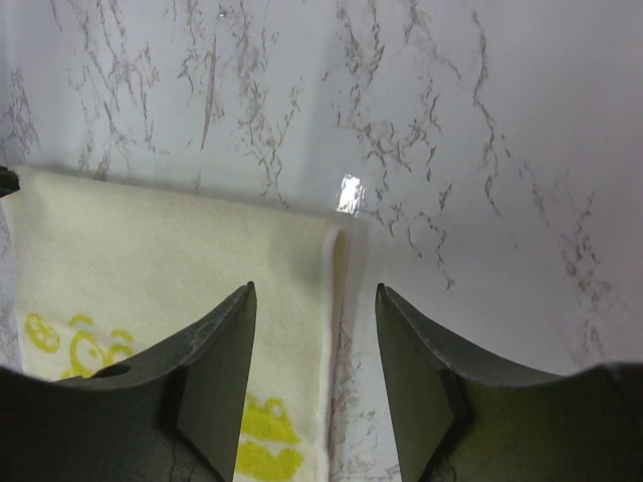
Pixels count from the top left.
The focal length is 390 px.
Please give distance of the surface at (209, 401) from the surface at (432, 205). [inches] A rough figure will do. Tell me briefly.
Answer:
Roughly 4 inches.
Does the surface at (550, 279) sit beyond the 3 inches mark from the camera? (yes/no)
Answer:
Yes.
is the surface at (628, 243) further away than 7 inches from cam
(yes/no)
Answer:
No.
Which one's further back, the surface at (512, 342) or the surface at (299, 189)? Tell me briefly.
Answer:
The surface at (299, 189) is deeper.
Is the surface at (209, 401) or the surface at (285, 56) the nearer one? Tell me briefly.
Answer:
The surface at (209, 401) is in front.
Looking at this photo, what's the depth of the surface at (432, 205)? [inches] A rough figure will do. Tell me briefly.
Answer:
Looks like 6 inches.
